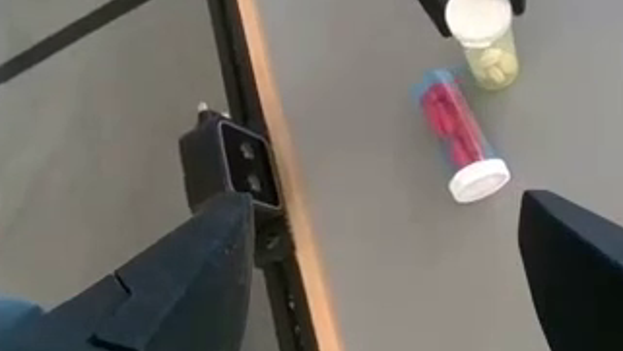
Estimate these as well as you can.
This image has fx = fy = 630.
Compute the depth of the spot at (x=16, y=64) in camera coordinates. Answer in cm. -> About 161.3 cm.
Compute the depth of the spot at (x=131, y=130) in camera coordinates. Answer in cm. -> About 137.9 cm.
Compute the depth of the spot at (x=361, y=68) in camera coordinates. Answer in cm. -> About 33.4 cm.
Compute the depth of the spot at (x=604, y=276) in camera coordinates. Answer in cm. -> About 7.8 cm.
